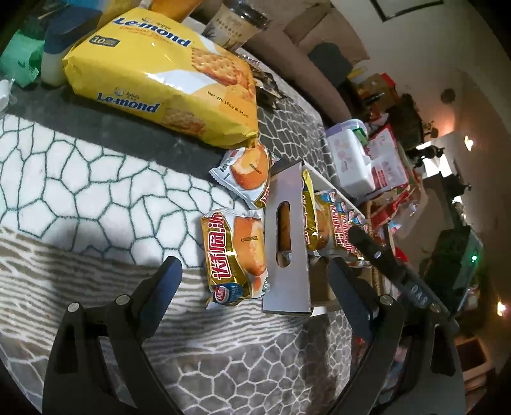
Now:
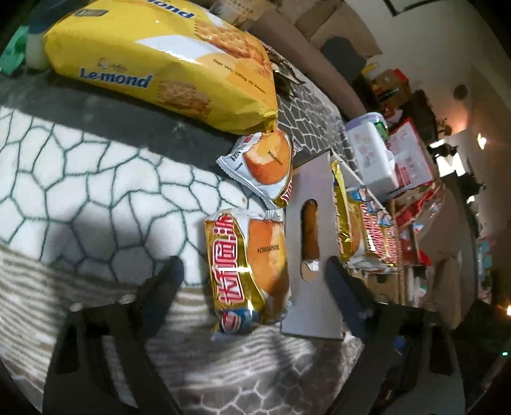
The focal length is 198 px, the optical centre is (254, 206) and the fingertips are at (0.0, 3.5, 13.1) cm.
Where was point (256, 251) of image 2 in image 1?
[240, 240]
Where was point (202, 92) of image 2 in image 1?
[198, 118]
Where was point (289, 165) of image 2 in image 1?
[267, 174]
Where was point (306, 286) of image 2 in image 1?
[281, 270]
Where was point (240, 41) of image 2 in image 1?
[229, 68]
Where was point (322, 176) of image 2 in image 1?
[294, 182]
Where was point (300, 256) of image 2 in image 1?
[276, 247]
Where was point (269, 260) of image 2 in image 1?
[250, 248]
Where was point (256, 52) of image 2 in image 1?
[242, 77]
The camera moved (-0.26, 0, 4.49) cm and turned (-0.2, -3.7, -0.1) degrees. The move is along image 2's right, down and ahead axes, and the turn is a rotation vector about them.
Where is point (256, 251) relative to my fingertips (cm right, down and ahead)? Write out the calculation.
Match in image 1: (240, 240)
Lens distortion: small
Without the rotation = (240, 240) rotated by (0.2, 3.7, 0.1) degrees = (253, 239)
Disparity in y = 239 - 251 = -12 px
Pixels from centre = 239 - 206 = 33 px
Depth = (focal length * move down - pixels from centre * move ahead) / disparity = (198 * 0 - 33 * 4.49) / (-12) = (0 - 148.17) / (-12) = -148.17 / (-12) = 12.3 cm
Right of the camera = (x - centre x) * depth / focal length = (256 - 254) * 12.3 / 198 = 0.1 cm
Down from the camera = (y - centre y) * depth / focal length = (251 - 206) * 12.3 / 198 = 2.8 cm
Offset = (right, down, depth) - fingertips = (0.1, 2.8, 12.3) - (0.0, 3.5, 13.1) = (0.1, -0.7, -0.8) cm
Would closing now pinch that exact spot? yes
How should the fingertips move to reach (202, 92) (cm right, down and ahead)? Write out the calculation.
Match in image 1: (198, 118)
Lens distortion: too large to triangulate
Depth by eye ~ 12.0 cm
Right of the camera ~ -3.7 cm
Down from the camera ~ -8.0 cm
Offset = (right, down, depth) - fingertips = (-3.7, -8.0, 12.0) - (0.0, 3.5, 13.1) = (-3.7, -11.5, -1.1) cm
Would closing now pinch that exact spot? no
